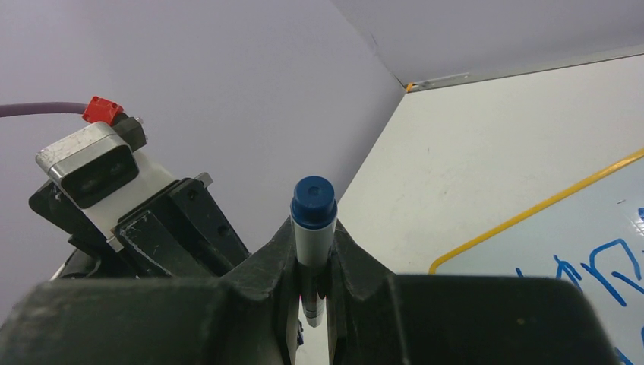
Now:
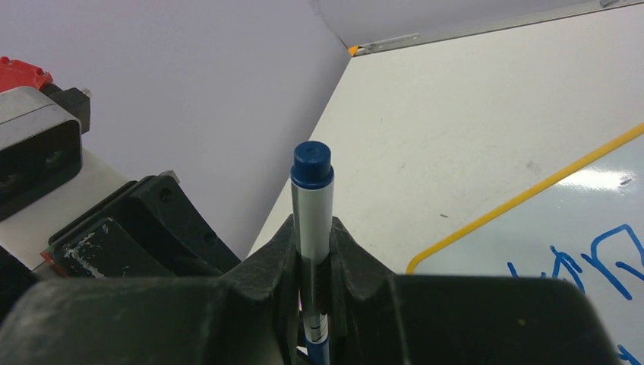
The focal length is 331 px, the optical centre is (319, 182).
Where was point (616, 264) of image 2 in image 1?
[612, 273]
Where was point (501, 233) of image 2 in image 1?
[511, 241]
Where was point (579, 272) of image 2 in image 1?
[579, 279]
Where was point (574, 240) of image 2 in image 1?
[575, 251]
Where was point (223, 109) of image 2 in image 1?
[287, 134]
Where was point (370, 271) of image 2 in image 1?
on the gripper
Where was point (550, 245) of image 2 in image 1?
[554, 255]
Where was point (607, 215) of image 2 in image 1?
[604, 230]
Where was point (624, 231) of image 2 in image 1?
[619, 245]
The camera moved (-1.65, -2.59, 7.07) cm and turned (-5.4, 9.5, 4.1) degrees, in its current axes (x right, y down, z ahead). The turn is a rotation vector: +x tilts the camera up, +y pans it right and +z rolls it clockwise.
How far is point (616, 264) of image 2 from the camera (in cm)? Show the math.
Same point in image 1: (612, 273)
Lens distortion: small
With the camera's turn undone = (612, 273) rotated by (5.4, -9.5, -4.1) degrees = (526, 215)
Shift in x = 526 - 616 = -90 px
Pixels from centre = 526 - 319 = 207 px
Depth = (focal length * move right - pixels from centre * move ahead) / shift = (331 * (-1.65) - 207 * 7.07) / (-90) = (-546.15 - 1463.49) / (-90) = -2009.64 / (-90) = 22.3 cm
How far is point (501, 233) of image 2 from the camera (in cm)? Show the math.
Same point in image 1: (511, 241)
Lens distortion: small
With the camera's turn undone = (511, 241) rotated by (5.4, -9.5, -4.1) degrees = (444, 195)
Shift in x = 444 - 501 = -57 px
Pixels from centre = 444 - 319 = 125 px
Depth = (focal length * move right - pixels from centre * move ahead) / shift = (331 * (-1.65) - 125 * 7.07) / (-57) = (-546.15 - 883.75) / (-57) = -1429.9 / (-57) = 25.1 cm
